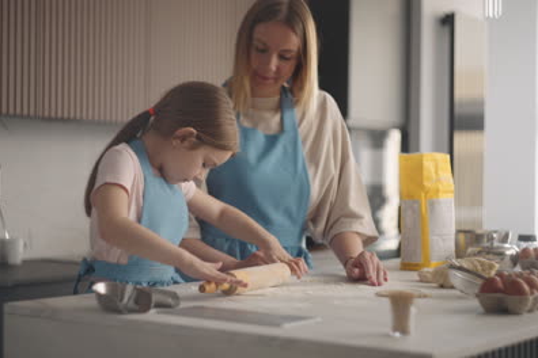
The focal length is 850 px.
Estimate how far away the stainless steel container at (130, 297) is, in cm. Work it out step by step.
Edge pixels: (92, 291), (180, 301)
Real size ≈ 13.1 cm
Size in pixels = sqrt((180 - 92)^2 + (301 - 291)^2) = 89 px
Depth = focal length * real size / size in pixels = 850 * 13.1 / 89 = 125.1 cm
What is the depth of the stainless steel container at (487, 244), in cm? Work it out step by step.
Edge pixels: (455, 245), (513, 245)
Real size ≈ 15.1 cm
Size in pixels = 513 - 455 = 58 px
Depth = focal length * real size / size in pixels = 850 * 15.1 / 58 = 221.3 cm
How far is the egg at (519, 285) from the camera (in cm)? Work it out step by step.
Edge pixels: (505, 287), (529, 287)
Real size ≈ 3.7 cm
Size in pixels = 529 - 505 = 24 px
Depth = focal length * real size / size in pixels = 850 * 3.7 / 24 = 131.0 cm
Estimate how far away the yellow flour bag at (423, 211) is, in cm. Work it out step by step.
Edge pixels: (426, 152), (428, 268)
Real size ≈ 27.9 cm
Size in pixels = sqrt((428 - 426)^2 + (268 - 152)^2) = 116 px
Depth = focal length * real size / size in pixels = 850 * 27.9 / 116 = 204.4 cm
